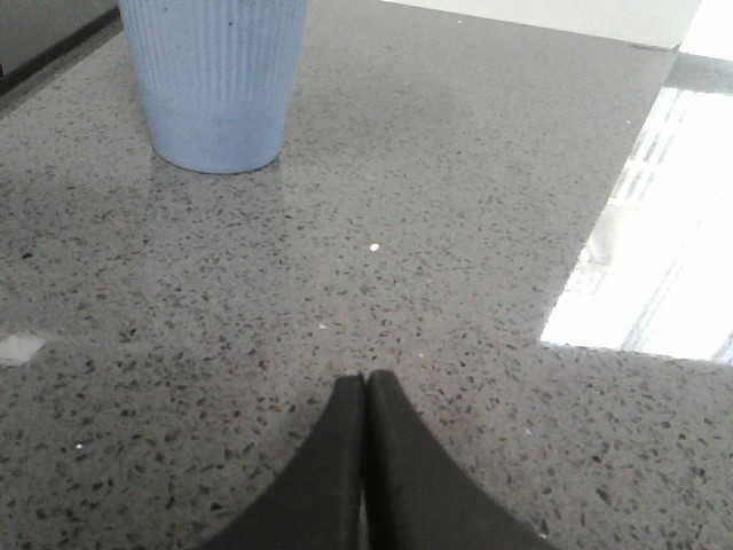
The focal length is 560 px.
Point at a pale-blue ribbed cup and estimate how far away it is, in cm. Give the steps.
Position in the image: (213, 73)
Opposite edges: (140, 87), (293, 87)
Span in pixels = 293 − 140 = 153 px
Actual span ≈ 5.9 cm
Distance = focal length × actual span / span in pixels = 560 × 5.9 / 153 = 21.6 cm
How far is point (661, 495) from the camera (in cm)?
14.5
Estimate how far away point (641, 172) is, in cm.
30.7
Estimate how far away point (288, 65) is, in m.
0.222
